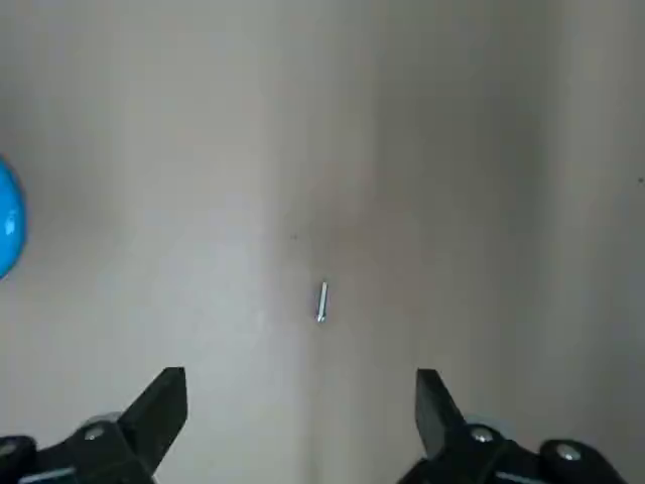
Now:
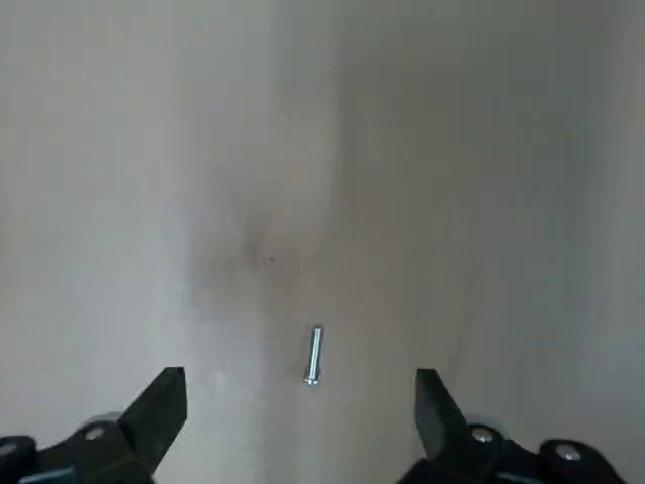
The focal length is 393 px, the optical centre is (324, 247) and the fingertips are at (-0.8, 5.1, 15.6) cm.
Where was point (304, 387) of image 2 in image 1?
[315, 325]
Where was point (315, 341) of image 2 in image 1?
[323, 292]
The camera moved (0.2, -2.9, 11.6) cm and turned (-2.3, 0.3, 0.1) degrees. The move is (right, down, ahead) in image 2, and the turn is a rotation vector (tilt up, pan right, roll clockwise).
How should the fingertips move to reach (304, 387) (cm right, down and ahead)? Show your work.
In image 1: (315, 325)
Lens distortion: small
With the camera's turn undone = (315, 325) rotated by (2.3, -0.3, -0.1) degrees = (313, 309)
Parallax in y = 309 - 387 = -78 px
Pixels from centre = 309 - 247 = 62 px
Depth = (focal length * move down - pixels from centre * move ahead) / parallax = (393 * (-2.9) - 62 * 11.6) / (-78) = (-1139.7 - 719.2) / (-78) = -1858.9 / (-78) = 23.8 cm
Right of the camera = (x - centre x) * depth / focal length = (304 - 324) * 23.8 / 393 = -1.2 cm
Down from the camera = (y - centre y) * depth / focal length = (387 - 247) * 23.8 / 393 = 8.5 cm
Offset = (right, down, depth) - fingertips = (-1.2, 8.5, 23.8) - (-0.8, 5.1, 15.6) = (-0.4, 3.4, 8.2) cm
Between the fingers? no
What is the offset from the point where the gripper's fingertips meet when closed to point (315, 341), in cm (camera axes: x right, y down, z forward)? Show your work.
In image 1: (323, 292)
Lens distortion: small
With the camera's turn undone = (323, 292) rotated by (2.3, -0.3, -0.1) degrees = (321, 276)
Parallax in y = 276 - 341 = -65 px
Pixels from centre = 276 - 247 = 29 px
Depth = (focal length * move down - pixels from centre * move ahead) / parallax = (393 * (-2.9) - 29 * 11.6) / (-65) = (-1139.7 - 336.4) / (-65) = -1476.1 / (-65) = 22.7 cm
Right of the camera = (x - centre x) * depth / focal length = (315 - 324) * 22.7 / 393 = -0.5 cm
Down from the camera = (y - centre y) * depth / focal length = (341 - 247) * 22.7 / 393 = 5.4 cm
Offset = (right, down, depth) - fingertips = (-0.5, 5.4, 22.7) - (-0.8, 5.1, 15.6) = (0.3, 0.3, 7.1) cm
Between the fingers? no
